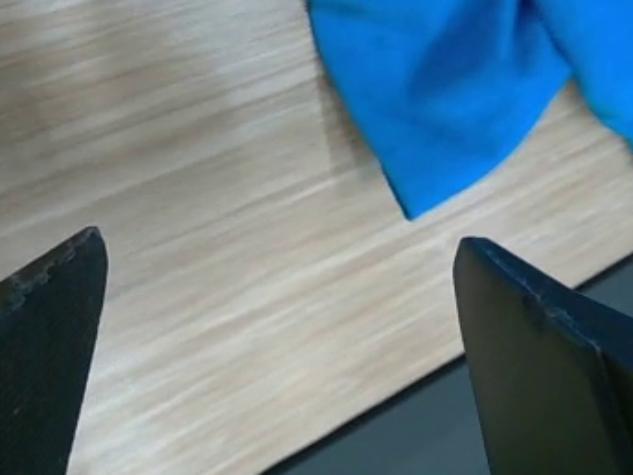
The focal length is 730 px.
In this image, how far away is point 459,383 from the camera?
27.9cm

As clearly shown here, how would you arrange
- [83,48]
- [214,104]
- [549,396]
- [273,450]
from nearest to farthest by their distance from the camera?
[549,396]
[83,48]
[214,104]
[273,450]

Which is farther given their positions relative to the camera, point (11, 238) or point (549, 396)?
point (11, 238)

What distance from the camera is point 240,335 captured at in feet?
0.687

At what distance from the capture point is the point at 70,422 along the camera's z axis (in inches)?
5.08

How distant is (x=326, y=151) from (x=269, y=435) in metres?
0.097

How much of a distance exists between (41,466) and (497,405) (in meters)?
0.074

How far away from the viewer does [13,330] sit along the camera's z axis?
10.0 centimetres

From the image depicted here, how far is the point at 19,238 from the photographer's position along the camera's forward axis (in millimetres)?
159

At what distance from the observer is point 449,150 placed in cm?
19.6

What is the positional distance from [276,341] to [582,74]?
0.394 feet

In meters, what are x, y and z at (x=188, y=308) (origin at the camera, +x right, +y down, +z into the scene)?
(-0.034, 0.018, 0.194)

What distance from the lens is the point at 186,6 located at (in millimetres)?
154

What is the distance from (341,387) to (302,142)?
0.094 m

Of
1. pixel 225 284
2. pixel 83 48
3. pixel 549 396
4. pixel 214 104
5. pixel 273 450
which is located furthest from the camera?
pixel 273 450

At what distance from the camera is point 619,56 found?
8.12 inches

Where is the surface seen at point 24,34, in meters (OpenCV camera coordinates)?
(-0.058, -0.040, 0.139)

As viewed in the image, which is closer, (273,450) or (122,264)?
(122,264)

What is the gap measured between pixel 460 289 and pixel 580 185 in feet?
0.458

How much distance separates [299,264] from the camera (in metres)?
0.209

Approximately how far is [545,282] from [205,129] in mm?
89

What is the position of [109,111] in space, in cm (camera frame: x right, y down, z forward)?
(-4.6, -2.8, 15.6)
